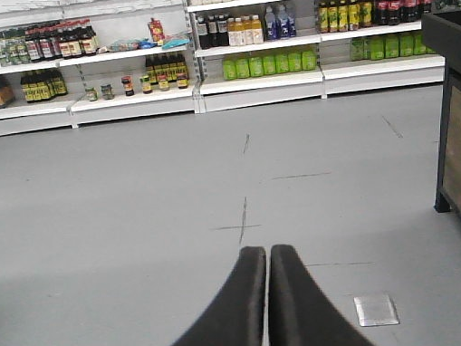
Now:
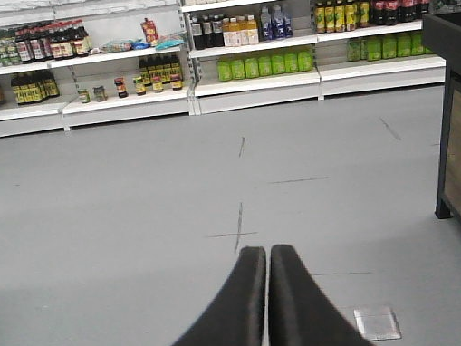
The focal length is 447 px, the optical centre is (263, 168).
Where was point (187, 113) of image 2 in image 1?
[193, 111]
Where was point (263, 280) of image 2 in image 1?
on the gripper
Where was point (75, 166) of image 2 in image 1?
[84, 162]
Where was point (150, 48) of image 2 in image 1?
[157, 47]
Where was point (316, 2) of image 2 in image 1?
[320, 2]
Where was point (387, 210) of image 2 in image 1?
[387, 204]
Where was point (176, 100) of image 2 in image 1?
[181, 98]
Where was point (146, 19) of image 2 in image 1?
[152, 19]
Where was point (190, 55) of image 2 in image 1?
[196, 54]
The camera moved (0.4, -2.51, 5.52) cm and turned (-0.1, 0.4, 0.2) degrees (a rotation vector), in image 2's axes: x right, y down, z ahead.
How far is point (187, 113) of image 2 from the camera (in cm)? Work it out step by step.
Match in image 1: (193, 111)
Lens distortion: small
Corrected for the turn = (193, 111) rotated by (0.1, -0.4, -0.2) degrees = (190, 110)
Disparity in x = 190 - 187 = 3 px, too small to triangulate
Depth by eye ≈ 329.5 cm
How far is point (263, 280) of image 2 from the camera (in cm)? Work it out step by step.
Match in image 1: it moves with the camera, so can't triangulate
Depth by eye ≈ 9.6 cm
